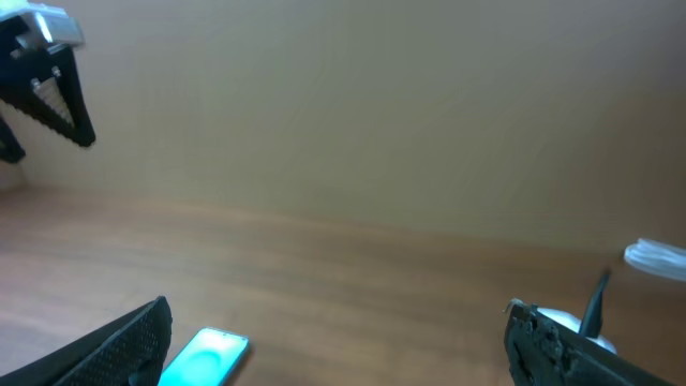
Relative to the gripper's fingertips, the phone is positioned 5.8 inches left, 10.0 inches down and 7.4 inches forward.
